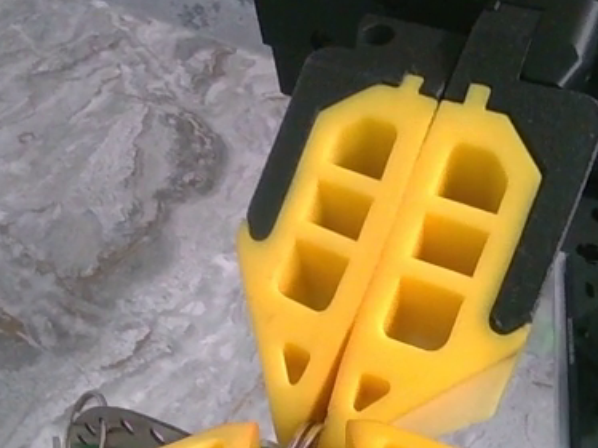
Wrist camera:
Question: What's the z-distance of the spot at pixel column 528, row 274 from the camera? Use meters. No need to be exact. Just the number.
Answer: 0.10

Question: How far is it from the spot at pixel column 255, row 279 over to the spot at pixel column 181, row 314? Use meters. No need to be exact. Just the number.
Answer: 0.31

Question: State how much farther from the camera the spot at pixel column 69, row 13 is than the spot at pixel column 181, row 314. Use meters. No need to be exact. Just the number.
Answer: 0.22

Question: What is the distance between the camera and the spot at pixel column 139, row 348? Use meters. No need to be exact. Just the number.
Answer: 0.39

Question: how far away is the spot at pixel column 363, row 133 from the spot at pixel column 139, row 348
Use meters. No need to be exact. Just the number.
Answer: 0.31

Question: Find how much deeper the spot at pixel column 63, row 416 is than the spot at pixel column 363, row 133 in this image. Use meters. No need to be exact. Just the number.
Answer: 0.23

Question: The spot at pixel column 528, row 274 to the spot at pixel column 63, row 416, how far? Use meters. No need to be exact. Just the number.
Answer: 0.32

